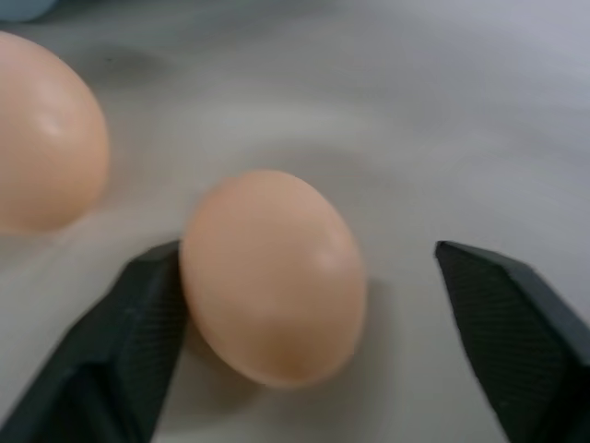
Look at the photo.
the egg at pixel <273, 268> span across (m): 0.043
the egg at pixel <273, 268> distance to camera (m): 0.078
